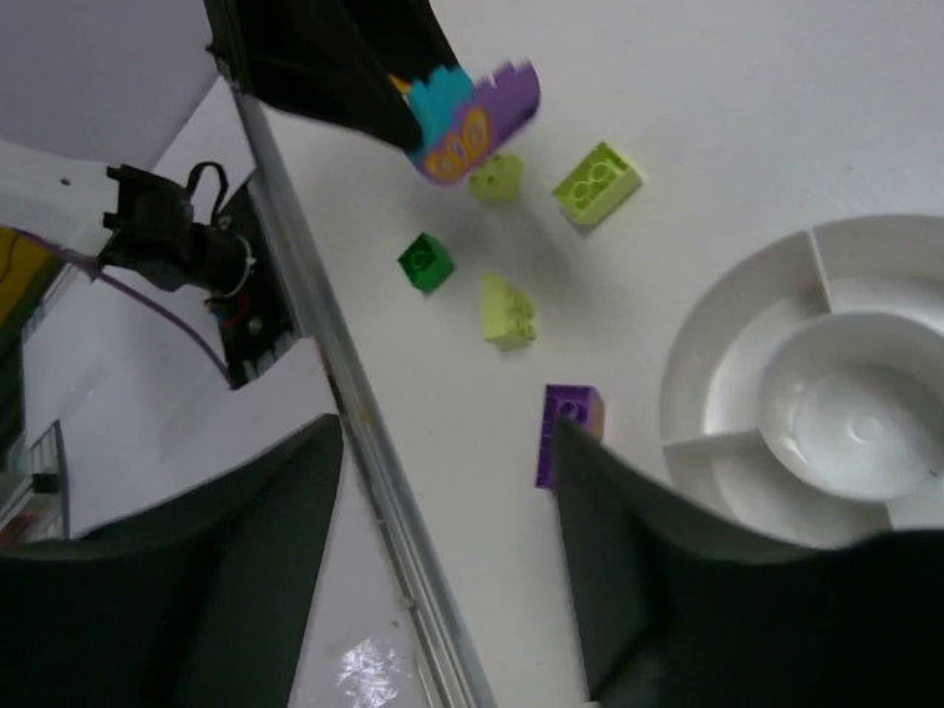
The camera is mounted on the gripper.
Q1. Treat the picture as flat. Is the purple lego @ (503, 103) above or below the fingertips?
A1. In the picture, the purple lego @ (503, 103) is above the fingertips.

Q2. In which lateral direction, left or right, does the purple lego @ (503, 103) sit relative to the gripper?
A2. Right, as far as I can tell.

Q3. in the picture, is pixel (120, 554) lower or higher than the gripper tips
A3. Pixel (120, 554) is lower in the picture.

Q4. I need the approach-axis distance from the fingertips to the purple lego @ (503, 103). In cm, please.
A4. Around 14.8 centimetres to go.

